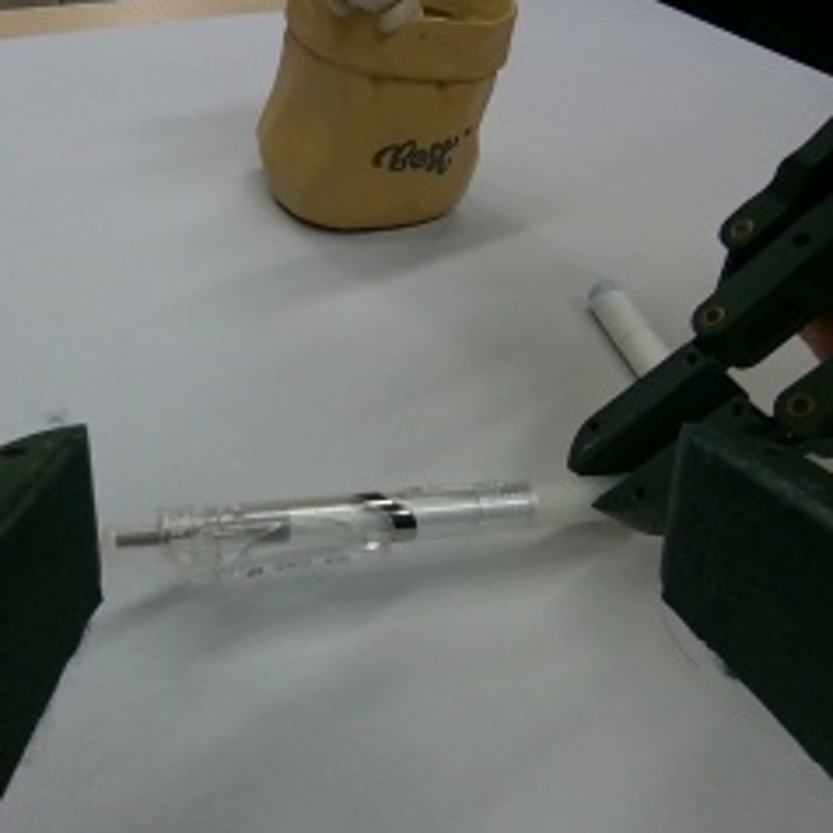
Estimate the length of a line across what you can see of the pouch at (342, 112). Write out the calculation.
Real span: about 7.9 cm
Opposite edges: (264, 112), (484, 112)
Span in pixels = 484 - 264 = 220 px
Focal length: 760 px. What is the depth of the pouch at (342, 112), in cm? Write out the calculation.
Depth = focal length * real span / span in pixels = 760 * 7.9 / 220 = 27.3 cm
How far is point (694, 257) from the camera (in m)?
0.312
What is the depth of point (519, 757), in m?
0.154
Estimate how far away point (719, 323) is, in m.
0.175
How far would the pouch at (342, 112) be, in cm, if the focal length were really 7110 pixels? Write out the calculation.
Depth = focal length * real span / span in pixels = 7110 * 7.9 / 220 = 255.3 cm
